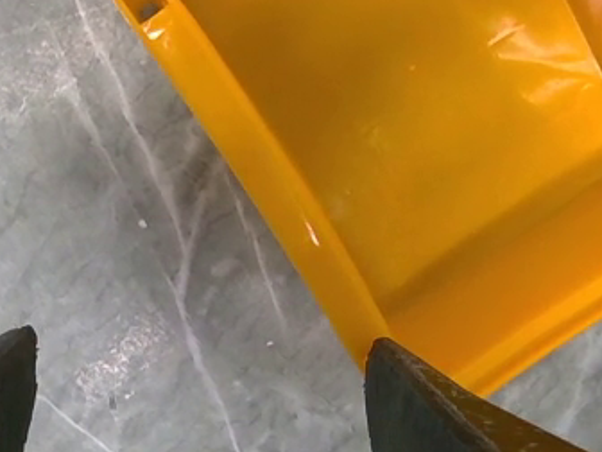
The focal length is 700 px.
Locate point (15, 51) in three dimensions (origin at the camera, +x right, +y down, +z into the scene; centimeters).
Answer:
(-8.2, -5.0, 19.7)

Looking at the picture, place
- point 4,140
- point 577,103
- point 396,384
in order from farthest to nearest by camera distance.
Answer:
point 577,103
point 4,140
point 396,384

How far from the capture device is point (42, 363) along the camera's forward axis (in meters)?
0.219

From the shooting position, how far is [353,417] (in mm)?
243

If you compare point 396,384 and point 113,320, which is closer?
point 396,384

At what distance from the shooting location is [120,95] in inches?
8.09

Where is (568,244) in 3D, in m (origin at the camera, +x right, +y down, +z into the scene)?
(0.079, 0.006, 0.217)

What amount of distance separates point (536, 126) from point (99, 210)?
0.455ft

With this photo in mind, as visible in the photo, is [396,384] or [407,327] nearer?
[396,384]

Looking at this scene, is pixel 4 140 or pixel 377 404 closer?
pixel 377 404

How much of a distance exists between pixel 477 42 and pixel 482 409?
5.69 inches

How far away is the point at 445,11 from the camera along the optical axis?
216 mm

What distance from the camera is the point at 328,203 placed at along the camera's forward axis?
8.78 inches

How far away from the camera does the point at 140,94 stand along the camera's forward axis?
0.677 feet

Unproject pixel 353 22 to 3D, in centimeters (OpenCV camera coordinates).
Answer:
(1.5, -5.9, 21.2)

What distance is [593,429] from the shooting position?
26.1cm

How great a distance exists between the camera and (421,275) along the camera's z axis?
0.234 metres

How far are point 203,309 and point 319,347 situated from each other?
41 mm

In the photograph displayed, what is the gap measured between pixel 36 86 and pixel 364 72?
0.319 feet

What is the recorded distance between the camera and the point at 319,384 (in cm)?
23.8

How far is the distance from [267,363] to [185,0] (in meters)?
0.117

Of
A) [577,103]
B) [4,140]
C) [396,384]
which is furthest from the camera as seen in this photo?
[577,103]

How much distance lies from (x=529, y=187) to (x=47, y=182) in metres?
0.152
